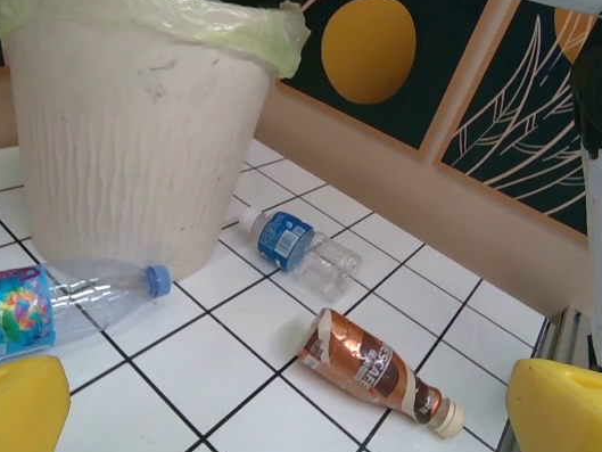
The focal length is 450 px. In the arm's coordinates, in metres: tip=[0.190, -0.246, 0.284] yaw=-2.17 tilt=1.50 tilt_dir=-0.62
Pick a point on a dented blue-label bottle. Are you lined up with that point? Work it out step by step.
Dented blue-label bottle: at (295, 246)
Where the gripper would land if it went straight down: below the image
Offset right in the image ~ 0.074 m
Offset up in the image ~ 0.381 m
Image right, in the arm's axes = (cos(yaw), sin(yaw)) = (cos(-2.17), sin(-2.17)) = (-0.564, -0.826)
Image up, in the arm's axes = (-sin(yaw), cos(yaw)) = (0.826, -0.564)
Move = offset right * image right + offset up * image up = 0.074 * (-0.564, -0.826) + 0.381 * (0.826, -0.564) = (0.273, -0.276) m
Target = tip + move = (0.190, -0.246) + (0.273, -0.276) = (0.463, -0.522) m
Length of the move = sqrt(0.273**2 + (-0.276)**2) = 0.388 m
Lined up (within 0.02 m)? 0.388 >= 0.02, so no
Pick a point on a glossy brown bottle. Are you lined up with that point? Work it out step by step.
Glossy brown bottle: at (374, 364)
Where the gripper would land if it went straight down: below the image
Offset right in the image ~ 0.147 m
Offset up in the image ~ 0.221 m
Image right, in the arm's axes = (cos(yaw), sin(yaw)) = (cos(-2.17), sin(-2.17)) = (-0.564, -0.826)
Image up, in the arm's axes = (-sin(yaw), cos(yaw)) = (0.826, -0.564)
Move = offset right * image right + offset up * image up = 0.147 * (-0.564, -0.826) + 0.221 * (0.826, -0.564) = (0.100, -0.246) m
Target = tip + move = (0.190, -0.246) + (0.100, -0.246) = (0.290, -0.492) m
Length of the move = sqrt(0.100**2 + (-0.246)**2) = 0.266 m
Lined up (within 0.02 m)? 0.266 >= 0.02, so no
